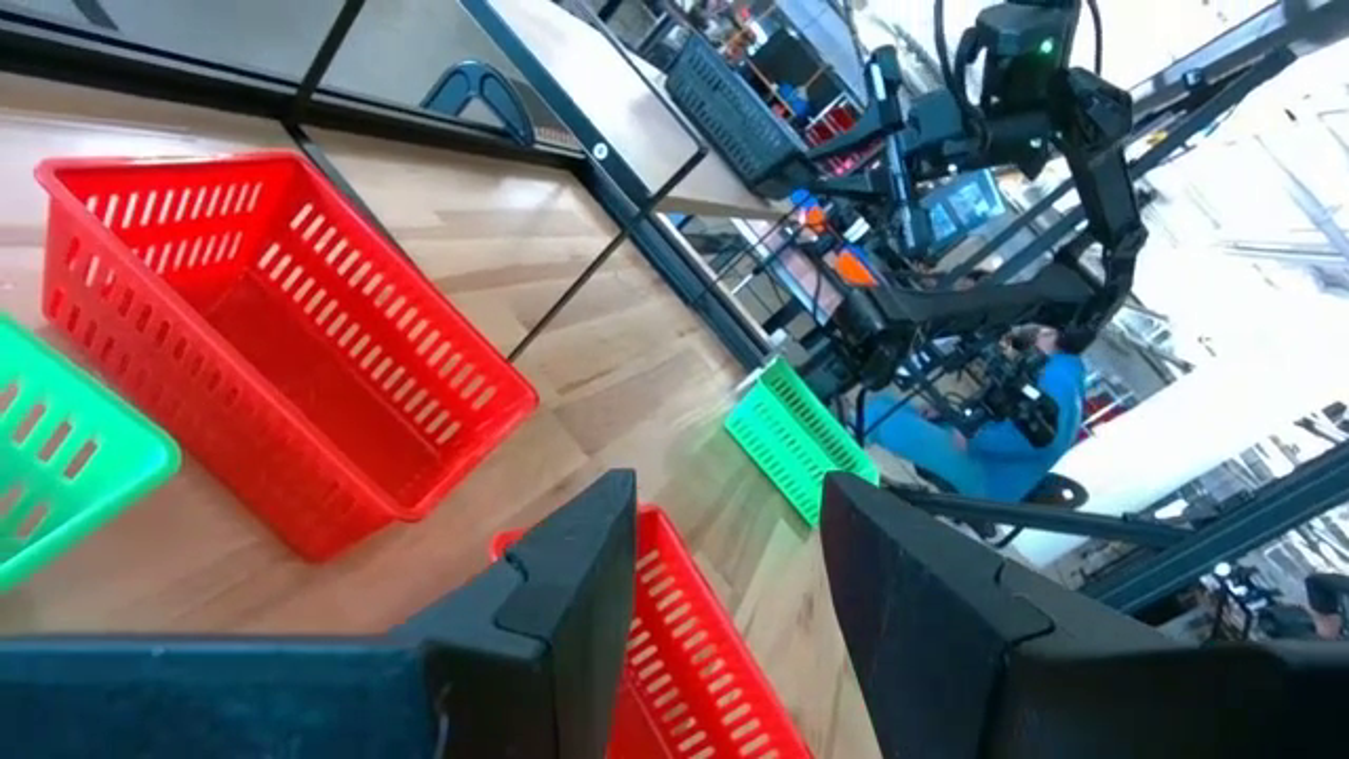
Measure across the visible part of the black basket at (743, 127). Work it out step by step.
True size ≈ 15.9 cm
Opposite edges: (675, 59), (798, 187)
Size in pixels = sqrt((798 - 675)^2 + (187 - 59)^2) = 178 px
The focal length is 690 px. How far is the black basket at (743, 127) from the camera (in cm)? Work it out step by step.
Depth = focal length * true size / size in pixels = 690 * 15.9 / 178 = 61.6 cm
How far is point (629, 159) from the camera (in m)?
0.339
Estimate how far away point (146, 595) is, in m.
0.199
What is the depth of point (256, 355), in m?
0.283
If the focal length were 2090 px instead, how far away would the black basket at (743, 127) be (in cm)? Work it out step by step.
Depth = focal length * true size / size in pixels = 2090 * 15.9 / 178 = 186.7 cm
